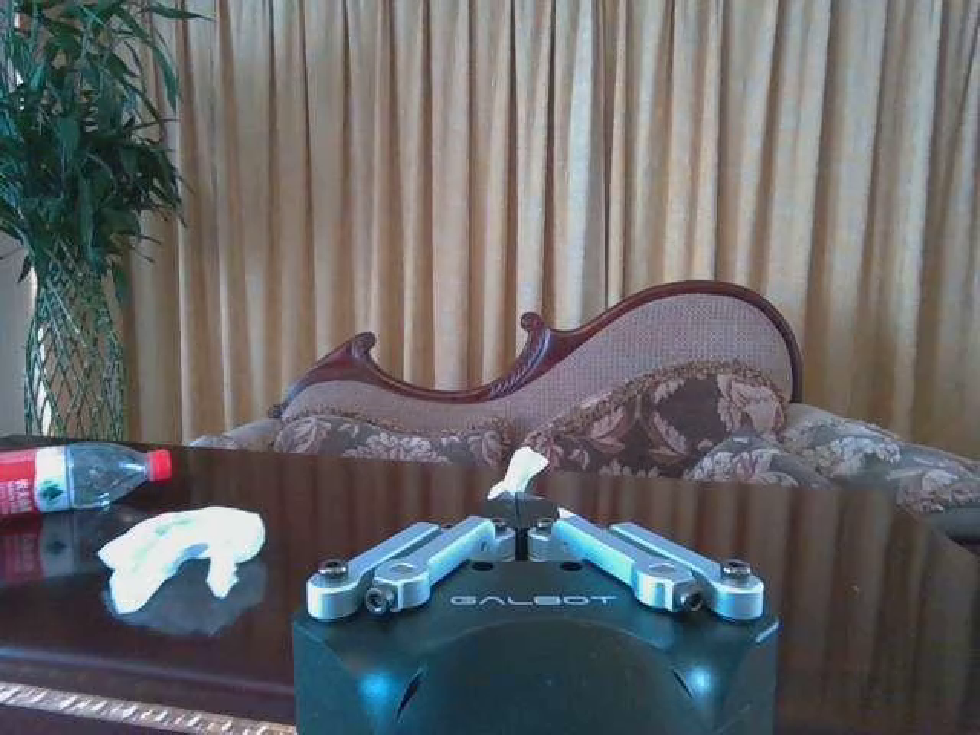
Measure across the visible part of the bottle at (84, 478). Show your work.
True size ≈ 6.3 cm
Opposite edges: (81, 442), (87, 506)
Apparent size = √((87 - 81)² + (506 - 442)²) = 64 px
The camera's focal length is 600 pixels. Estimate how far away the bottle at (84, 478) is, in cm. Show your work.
Depth = focal length × true size / apparent size = 600 × 6.3 / 64 = 59.1 cm
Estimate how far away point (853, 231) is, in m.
2.18
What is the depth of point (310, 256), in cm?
256.5
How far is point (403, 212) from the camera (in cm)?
245.6
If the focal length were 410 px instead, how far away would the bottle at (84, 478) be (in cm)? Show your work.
Depth = focal length × true size / apparent size = 410 × 6.3 / 64 = 40.4 cm
